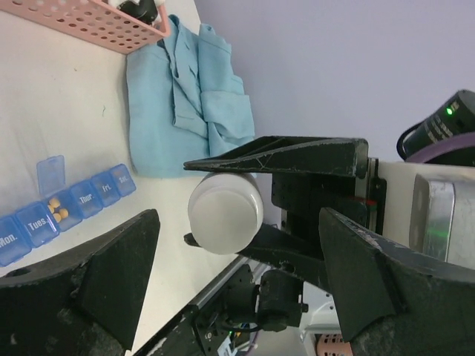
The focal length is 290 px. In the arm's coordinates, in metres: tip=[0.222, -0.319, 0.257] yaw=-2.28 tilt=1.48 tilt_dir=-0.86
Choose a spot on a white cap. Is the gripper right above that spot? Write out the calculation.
White cap: at (225, 211)
Where the gripper would land: (4, 270)
Offset right in the image ≈ 0.009 m
Offset up in the image ≈ 0.008 m
Image right, in the arm's axes = (cos(yaw), sin(yaw)) = (cos(-2.28), sin(-2.28)) = (-0.651, -0.759)
Image up, in the arm's axes = (-sin(yaw), cos(yaw)) = (0.759, -0.651)
Move = offset right · image right + offset up · image up = 0.009 · (-0.651, -0.759) + 0.008 · (0.759, -0.651) = (0.000, -0.012) m
Target = tip + move = (0.222, -0.319) + (0.000, -0.012) = (0.222, -0.331) m
Length of the move = √(0.000² + (-0.012)²) = 0.012 m
Lined up (within 0.02 m)? 0.012 < 0.02, so yes
